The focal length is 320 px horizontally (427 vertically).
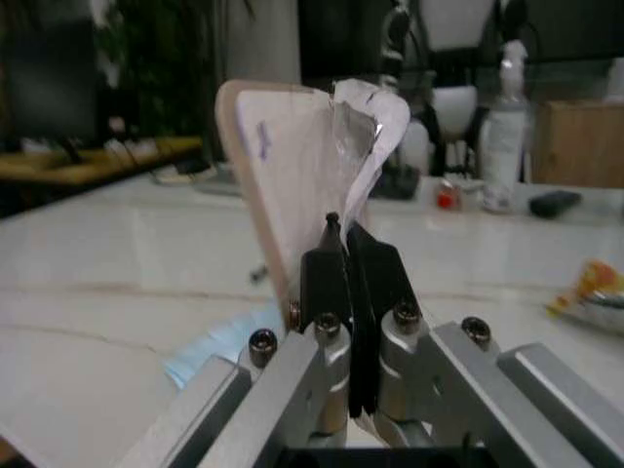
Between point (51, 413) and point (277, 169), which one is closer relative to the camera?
point (277, 169)

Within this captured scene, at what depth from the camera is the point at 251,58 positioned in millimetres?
2727

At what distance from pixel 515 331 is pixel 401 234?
230mm

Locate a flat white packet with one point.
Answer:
(303, 157)

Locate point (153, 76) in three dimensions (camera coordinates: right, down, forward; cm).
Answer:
(-118.8, -91.2, 236.6)

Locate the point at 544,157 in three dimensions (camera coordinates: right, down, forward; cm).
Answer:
(134.1, -34.0, 177.9)

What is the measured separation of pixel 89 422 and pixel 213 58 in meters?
2.799

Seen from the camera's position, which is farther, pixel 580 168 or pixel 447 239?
pixel 580 168

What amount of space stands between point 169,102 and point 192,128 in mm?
259

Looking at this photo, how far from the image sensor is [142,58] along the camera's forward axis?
7.800 ft

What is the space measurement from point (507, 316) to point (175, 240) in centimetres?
52.3

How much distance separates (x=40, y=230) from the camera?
666 millimetres

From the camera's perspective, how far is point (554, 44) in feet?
5.743

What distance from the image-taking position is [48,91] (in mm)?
1326

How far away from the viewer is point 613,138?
63.67 inches

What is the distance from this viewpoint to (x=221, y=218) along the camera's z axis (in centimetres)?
64.7

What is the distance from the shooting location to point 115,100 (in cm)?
179.2

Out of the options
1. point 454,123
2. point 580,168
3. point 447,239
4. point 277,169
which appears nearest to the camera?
point 277,169
